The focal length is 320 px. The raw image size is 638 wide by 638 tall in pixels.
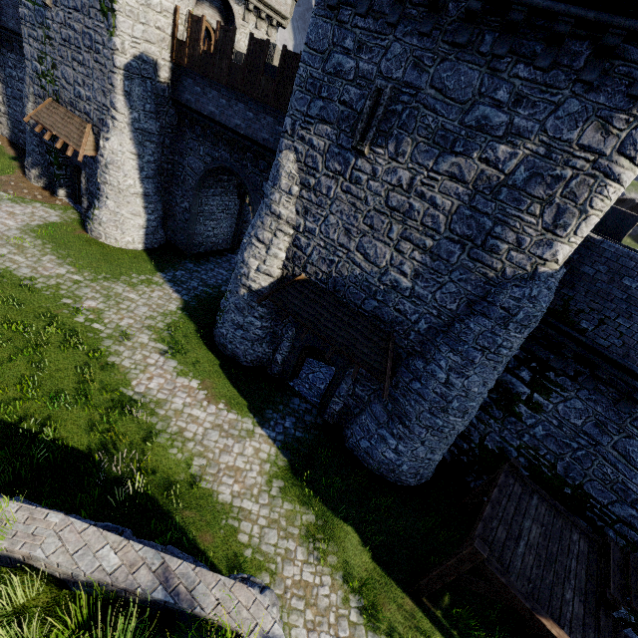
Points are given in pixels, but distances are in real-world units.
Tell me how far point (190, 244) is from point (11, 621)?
19639 millimetres

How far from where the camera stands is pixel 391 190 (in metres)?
9.95

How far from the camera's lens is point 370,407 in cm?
1264

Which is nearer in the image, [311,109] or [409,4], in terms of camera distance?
[409,4]

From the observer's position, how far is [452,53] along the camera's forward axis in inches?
320

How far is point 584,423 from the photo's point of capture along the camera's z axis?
1027 cm

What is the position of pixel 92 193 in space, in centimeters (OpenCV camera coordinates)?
(-1381, -762, 1942)

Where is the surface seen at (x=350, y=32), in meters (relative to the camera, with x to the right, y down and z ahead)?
(0.91, -8.30, 9.23)

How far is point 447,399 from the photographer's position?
1021cm

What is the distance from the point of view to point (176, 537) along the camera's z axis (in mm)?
8383

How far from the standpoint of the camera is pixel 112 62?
1500 cm

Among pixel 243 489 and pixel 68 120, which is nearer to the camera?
pixel 243 489

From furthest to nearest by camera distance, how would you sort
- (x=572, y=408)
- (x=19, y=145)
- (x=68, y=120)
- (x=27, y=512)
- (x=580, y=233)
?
(x=19, y=145), (x=68, y=120), (x=572, y=408), (x=580, y=233), (x=27, y=512)

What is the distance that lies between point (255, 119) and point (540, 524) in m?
18.8

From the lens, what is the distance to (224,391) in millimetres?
13430

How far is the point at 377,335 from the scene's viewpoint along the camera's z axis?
11.4m

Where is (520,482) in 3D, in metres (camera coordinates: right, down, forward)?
(6.45, 5.24, 10.19)

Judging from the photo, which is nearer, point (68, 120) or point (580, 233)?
point (580, 233)

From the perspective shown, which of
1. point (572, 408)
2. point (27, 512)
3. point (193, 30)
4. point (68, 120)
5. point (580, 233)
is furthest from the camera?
point (68, 120)

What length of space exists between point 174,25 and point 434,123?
594 inches

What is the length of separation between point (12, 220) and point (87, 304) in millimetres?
8561

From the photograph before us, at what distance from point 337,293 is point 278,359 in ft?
15.0

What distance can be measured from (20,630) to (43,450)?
7.60 metres
